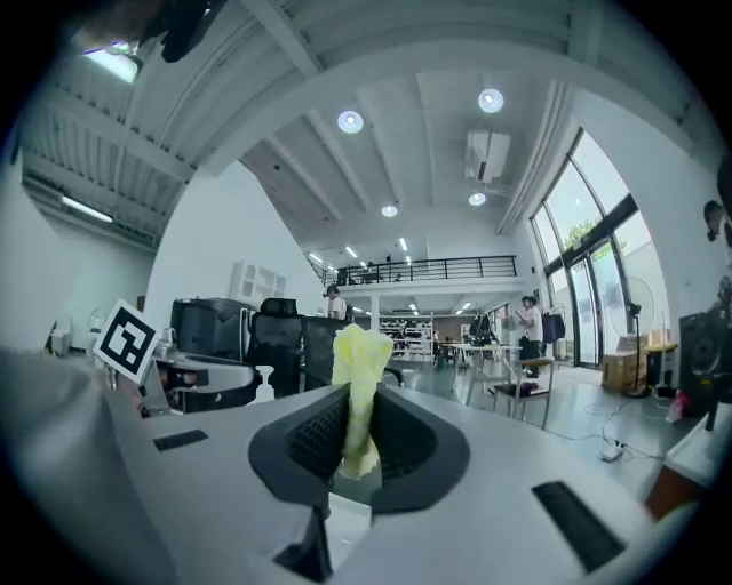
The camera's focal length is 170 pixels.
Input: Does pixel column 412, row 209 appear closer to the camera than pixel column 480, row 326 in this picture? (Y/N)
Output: N
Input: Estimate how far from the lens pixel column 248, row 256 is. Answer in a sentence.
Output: That's 2.60 m.
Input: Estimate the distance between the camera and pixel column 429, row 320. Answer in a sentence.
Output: The camera is 5.93 m from pixel column 429, row 320.
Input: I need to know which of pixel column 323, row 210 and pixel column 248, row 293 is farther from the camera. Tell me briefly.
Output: pixel column 323, row 210
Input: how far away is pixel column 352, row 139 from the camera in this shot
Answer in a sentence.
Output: The depth is 3.89 m.
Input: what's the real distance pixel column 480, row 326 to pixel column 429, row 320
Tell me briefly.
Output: Approximately 4.19 m.
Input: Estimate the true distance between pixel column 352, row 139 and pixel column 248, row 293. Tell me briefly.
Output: About 4.91 m apart.
